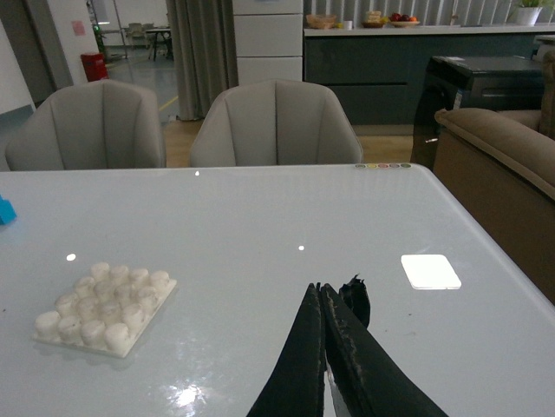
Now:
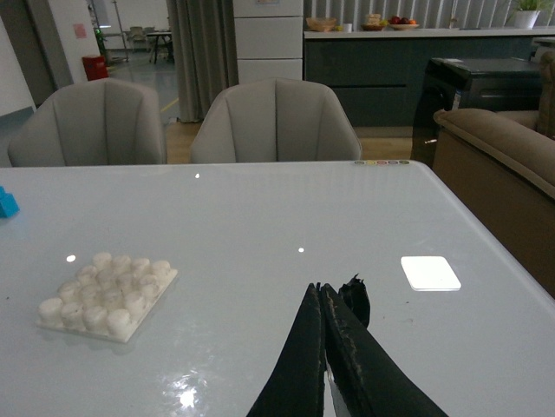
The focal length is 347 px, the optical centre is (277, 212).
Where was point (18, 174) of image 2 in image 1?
[16, 178]
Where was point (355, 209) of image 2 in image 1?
[356, 215]
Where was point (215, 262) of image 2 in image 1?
[214, 272]
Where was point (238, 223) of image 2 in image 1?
[238, 230]
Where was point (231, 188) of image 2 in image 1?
[230, 192]
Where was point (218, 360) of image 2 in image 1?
[217, 375]
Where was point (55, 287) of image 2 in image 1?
[52, 298]
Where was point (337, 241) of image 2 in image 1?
[338, 248]
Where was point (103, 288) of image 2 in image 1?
[101, 301]
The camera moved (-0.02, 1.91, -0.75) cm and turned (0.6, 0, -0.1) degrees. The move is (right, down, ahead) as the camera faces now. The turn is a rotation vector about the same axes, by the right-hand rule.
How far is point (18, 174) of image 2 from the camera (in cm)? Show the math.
In image 1: (16, 178)
Lens distortion: small
With the camera's turn undone = (16, 178) rotated by (-0.6, 0, 0.1) degrees = (16, 181)
Parallax in y = 181 - 174 = 7 px, too small to triangulate
Depth ~ 85.6 cm
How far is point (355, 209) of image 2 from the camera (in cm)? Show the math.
In image 1: (356, 215)
Lens distortion: small
With the camera's turn undone = (356, 215) rotated by (-0.6, 0, 0.1) degrees = (356, 219)
Parallax in y = 219 - 209 = 10 px
Pixels from centre = 219 - 212 = 7 px
Depth = (focal length * move down - pixels from centre * move ahead) / parallax = (347 * 1.91 - 7 * (-0.75)) / 10 = (662.77 - (-5.25)) / 10 = 668.02 / 10 = 66.8 cm
